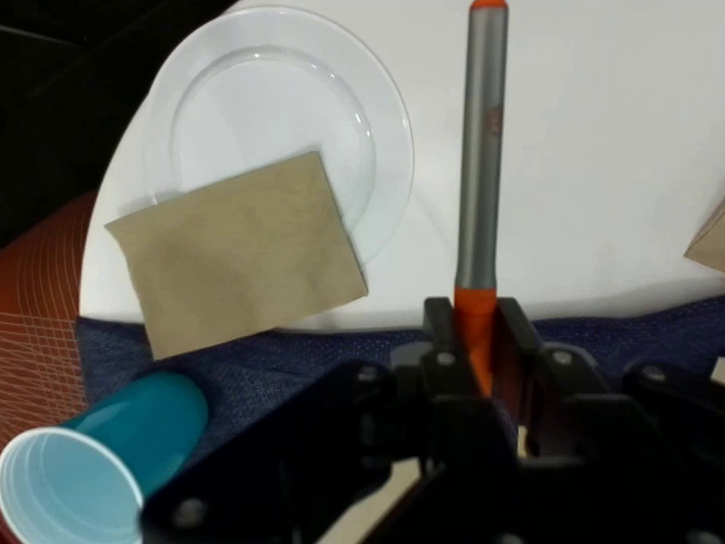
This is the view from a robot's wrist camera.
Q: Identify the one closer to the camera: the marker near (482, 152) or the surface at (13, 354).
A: I'd say the marker near (482, 152).
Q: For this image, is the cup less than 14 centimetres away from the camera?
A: no
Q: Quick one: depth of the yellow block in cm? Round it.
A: I don't see any yellow block in this image.
